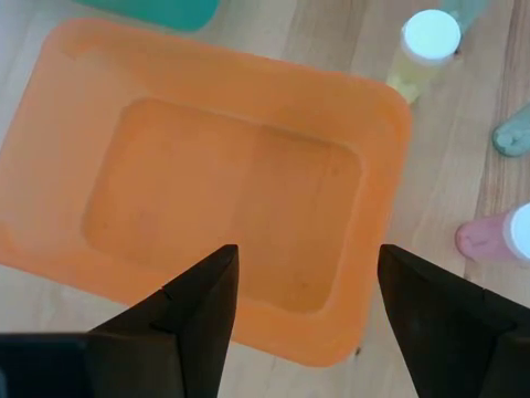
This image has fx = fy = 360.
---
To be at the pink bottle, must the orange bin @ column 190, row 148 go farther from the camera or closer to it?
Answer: closer
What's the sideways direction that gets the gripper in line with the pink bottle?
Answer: right
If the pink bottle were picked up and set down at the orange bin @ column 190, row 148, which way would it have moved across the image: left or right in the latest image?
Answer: left
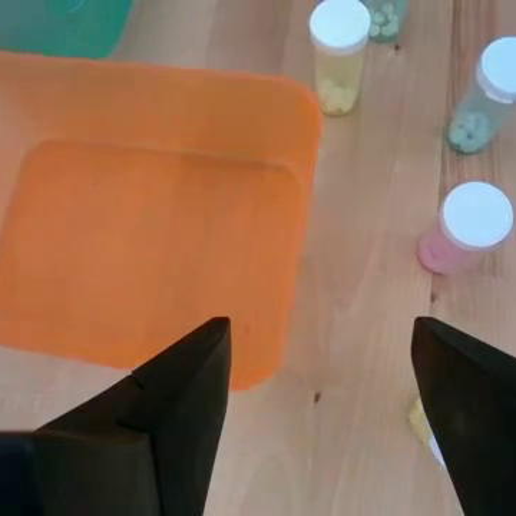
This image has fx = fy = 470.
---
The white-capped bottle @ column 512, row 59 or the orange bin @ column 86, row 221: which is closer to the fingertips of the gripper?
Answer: the white-capped bottle
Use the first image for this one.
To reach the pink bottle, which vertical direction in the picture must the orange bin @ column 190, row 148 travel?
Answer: down
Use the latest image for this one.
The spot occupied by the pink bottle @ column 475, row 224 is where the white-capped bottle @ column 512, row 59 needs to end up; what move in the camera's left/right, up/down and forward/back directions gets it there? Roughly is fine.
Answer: 22 mm to the left, 70 mm down, 14 mm back
